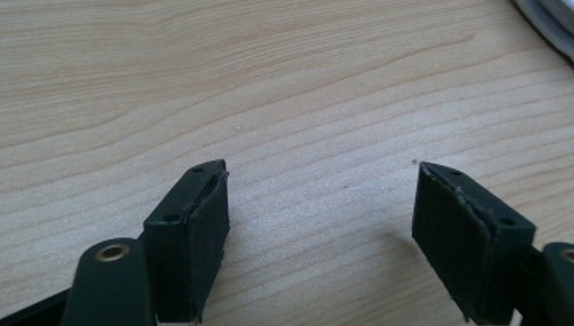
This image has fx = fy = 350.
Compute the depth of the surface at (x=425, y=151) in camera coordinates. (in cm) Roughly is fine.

about 13 centimetres

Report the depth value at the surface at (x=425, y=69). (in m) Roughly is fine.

about 0.15 metres

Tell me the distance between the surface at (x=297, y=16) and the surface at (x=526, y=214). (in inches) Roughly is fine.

about 5 inches

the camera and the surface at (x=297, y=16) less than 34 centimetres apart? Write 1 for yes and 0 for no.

1

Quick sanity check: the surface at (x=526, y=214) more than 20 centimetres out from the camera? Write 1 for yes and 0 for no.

0

